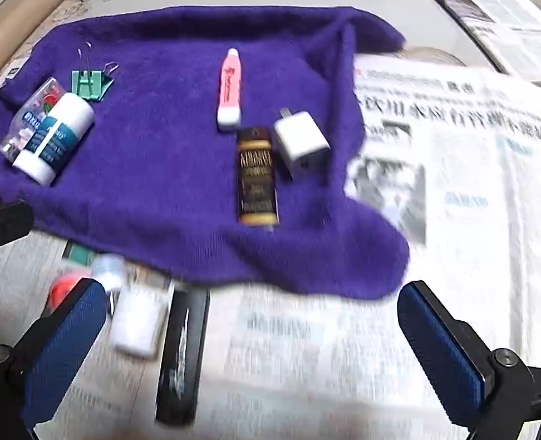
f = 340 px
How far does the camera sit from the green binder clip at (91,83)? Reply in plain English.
That's 0.259 meters.

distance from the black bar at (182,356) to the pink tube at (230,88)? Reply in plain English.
0.184 meters or so.

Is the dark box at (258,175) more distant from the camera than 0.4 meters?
No.

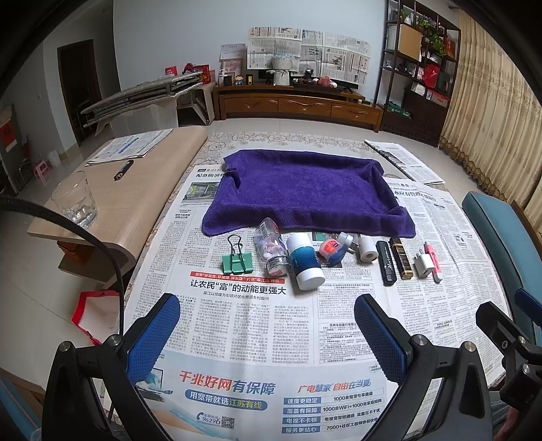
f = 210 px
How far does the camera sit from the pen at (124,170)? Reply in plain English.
That's 0.386 meters.

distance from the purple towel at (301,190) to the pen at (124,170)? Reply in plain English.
0.410 meters or so.

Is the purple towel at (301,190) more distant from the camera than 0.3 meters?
Yes.

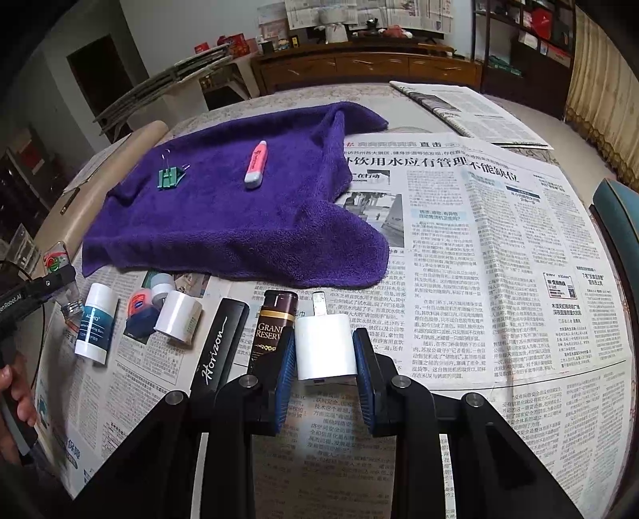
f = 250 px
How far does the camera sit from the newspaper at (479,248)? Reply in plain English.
That's 0.158 meters.

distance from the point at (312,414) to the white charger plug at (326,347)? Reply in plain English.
0.054 meters or so.

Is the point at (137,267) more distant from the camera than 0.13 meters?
Yes.

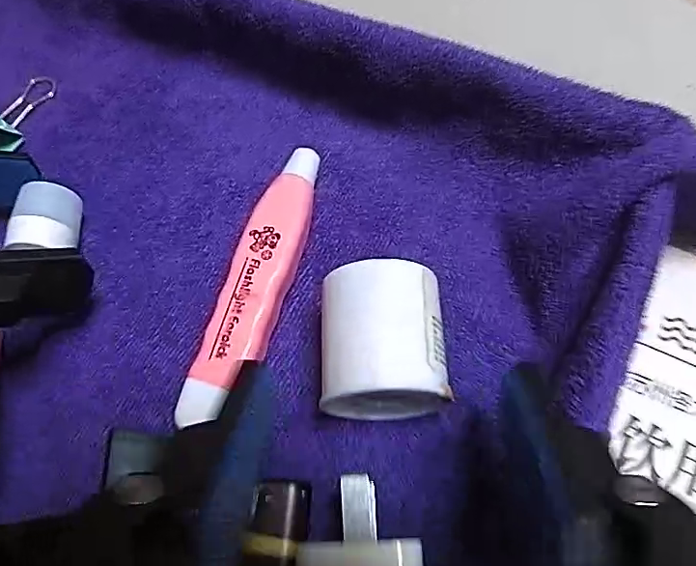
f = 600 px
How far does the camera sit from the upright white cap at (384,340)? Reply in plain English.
That's 0.126 meters.

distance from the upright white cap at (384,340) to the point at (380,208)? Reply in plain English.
0.056 meters or so.

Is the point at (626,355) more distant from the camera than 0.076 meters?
Yes.

